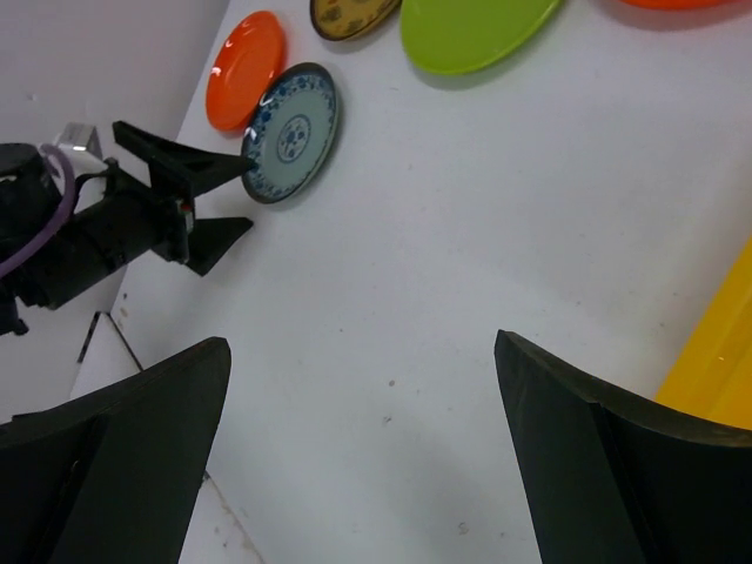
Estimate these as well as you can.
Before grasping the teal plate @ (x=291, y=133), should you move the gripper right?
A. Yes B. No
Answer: B. No
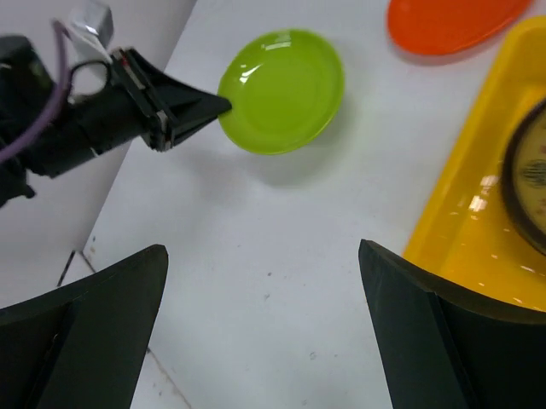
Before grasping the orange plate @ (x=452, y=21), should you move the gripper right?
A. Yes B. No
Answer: A. Yes
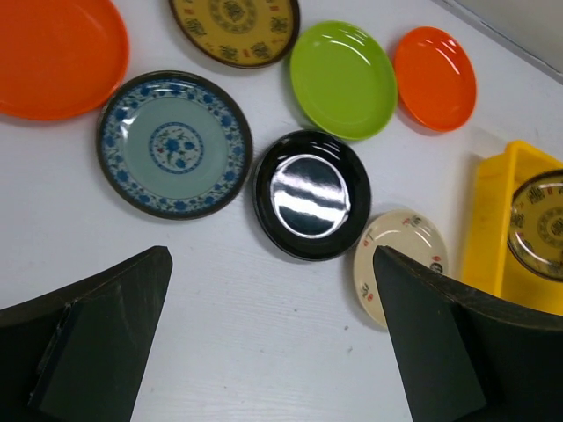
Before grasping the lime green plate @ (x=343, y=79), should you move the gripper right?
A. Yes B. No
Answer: A. Yes
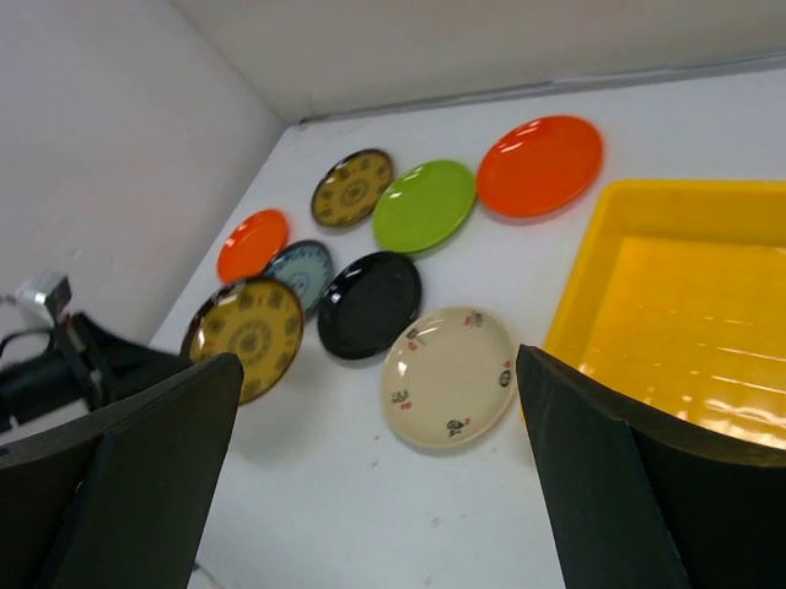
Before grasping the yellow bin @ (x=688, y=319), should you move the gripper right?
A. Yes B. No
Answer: A. Yes
